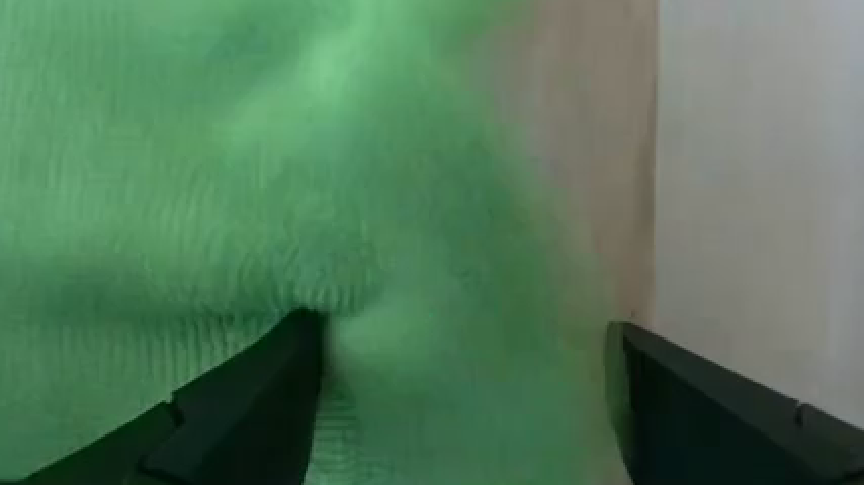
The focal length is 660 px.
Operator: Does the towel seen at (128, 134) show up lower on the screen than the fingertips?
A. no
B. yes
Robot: A
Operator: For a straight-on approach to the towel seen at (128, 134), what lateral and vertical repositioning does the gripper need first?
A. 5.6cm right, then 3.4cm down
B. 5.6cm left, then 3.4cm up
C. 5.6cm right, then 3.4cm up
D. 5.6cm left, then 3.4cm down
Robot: B
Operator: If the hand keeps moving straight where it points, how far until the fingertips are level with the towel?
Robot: 1.2cm
